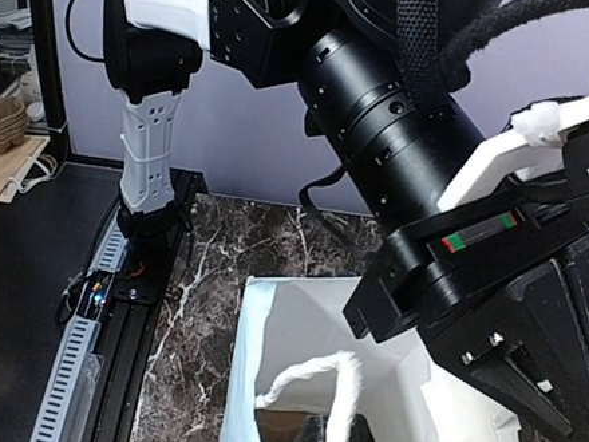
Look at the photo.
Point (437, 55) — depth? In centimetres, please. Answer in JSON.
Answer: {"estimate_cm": 14.5}
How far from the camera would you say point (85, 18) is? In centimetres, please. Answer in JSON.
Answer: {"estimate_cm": 66.4}
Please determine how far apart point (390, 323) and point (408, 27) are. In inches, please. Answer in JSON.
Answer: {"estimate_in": 3.9}
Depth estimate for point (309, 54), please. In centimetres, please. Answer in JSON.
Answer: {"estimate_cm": 20.3}
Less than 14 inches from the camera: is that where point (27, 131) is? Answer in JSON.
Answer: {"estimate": false}
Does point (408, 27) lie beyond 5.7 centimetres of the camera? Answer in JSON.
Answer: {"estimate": true}
